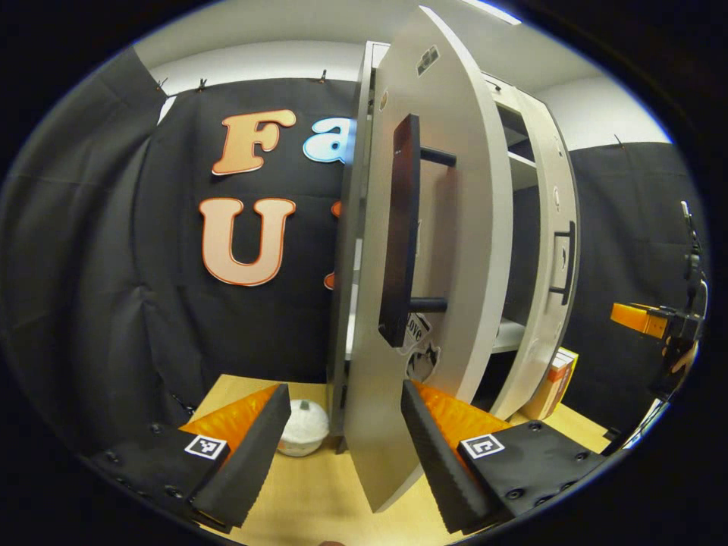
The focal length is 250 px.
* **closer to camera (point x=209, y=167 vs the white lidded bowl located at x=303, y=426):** the white lidded bowl located at x=303, y=426
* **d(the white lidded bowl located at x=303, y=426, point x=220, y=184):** 81 centimetres
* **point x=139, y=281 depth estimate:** 56 centimetres
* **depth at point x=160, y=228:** 60 centimetres
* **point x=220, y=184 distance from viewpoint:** 64 centimetres
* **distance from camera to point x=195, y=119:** 58 centimetres
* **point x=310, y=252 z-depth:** 74 centimetres
